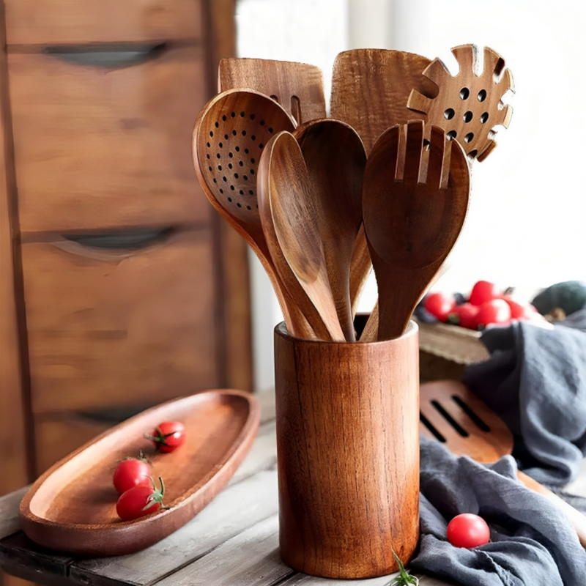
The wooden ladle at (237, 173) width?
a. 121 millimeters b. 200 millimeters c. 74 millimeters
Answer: c
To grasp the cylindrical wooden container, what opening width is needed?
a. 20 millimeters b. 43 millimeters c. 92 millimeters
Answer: c
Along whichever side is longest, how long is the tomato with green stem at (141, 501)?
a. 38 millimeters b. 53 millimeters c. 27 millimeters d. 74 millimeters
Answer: a
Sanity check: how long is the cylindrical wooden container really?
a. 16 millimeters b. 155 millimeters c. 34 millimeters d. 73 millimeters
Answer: b
